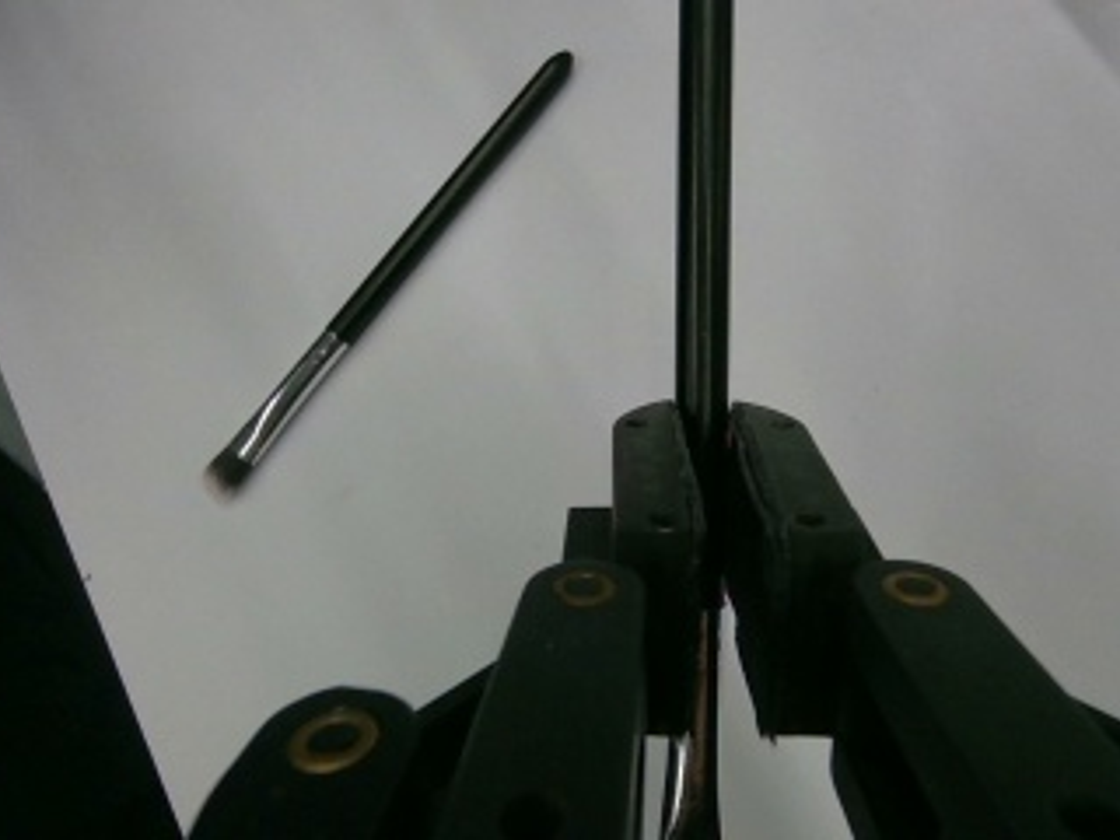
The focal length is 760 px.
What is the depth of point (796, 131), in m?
0.21
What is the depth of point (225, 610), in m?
0.19
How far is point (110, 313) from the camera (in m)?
0.21
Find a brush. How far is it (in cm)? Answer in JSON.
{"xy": [386, 278], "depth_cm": 20.3}
